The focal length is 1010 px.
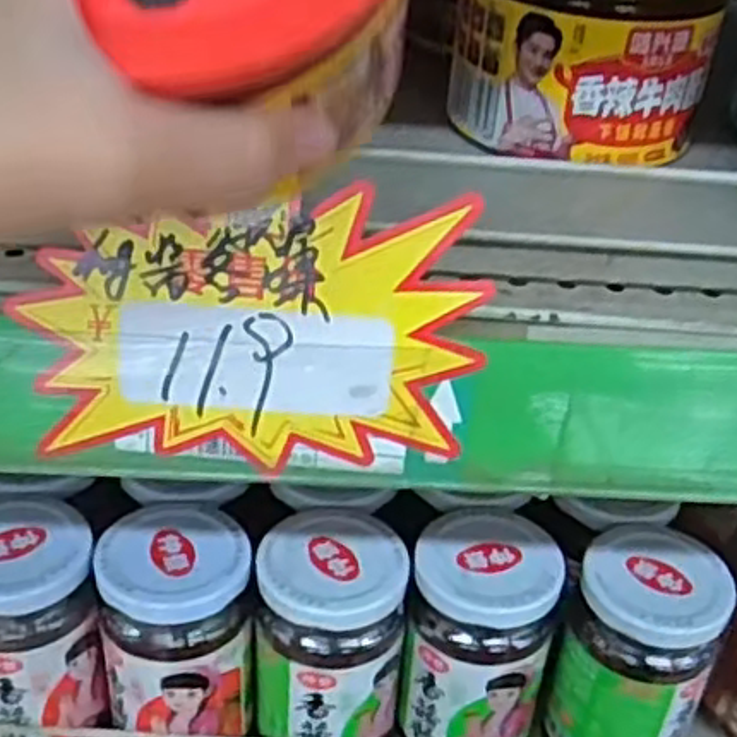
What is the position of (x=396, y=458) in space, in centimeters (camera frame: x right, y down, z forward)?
(0.8, 2.5, 27.3)

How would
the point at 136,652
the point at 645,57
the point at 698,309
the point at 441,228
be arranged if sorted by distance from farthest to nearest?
the point at 136,652, the point at 645,57, the point at 698,309, the point at 441,228

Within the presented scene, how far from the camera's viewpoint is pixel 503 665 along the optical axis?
0.398 metres

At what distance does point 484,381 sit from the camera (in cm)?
27.0

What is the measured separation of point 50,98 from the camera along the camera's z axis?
16.9 centimetres

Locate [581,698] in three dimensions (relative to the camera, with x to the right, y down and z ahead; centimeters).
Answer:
(8.8, 13.7, 41.0)

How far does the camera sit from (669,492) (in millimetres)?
276

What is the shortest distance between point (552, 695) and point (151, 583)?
184 mm

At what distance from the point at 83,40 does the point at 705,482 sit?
0.637 ft

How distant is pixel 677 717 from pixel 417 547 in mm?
129

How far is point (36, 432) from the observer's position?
269mm

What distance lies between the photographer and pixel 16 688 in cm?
39.1

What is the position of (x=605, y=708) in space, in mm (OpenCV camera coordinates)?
(97, 139, 403)

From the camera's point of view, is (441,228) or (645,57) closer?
(441,228)

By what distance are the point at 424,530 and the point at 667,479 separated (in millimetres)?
152

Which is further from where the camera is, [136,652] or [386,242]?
[136,652]

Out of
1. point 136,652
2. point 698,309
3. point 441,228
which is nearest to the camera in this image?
point 441,228

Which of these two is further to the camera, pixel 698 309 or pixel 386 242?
pixel 698 309

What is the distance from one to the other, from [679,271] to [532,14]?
0.342 feet

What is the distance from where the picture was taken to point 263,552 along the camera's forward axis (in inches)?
15.47

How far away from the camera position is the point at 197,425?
27.0 cm

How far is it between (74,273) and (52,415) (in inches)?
1.52

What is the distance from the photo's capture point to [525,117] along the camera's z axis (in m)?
0.368
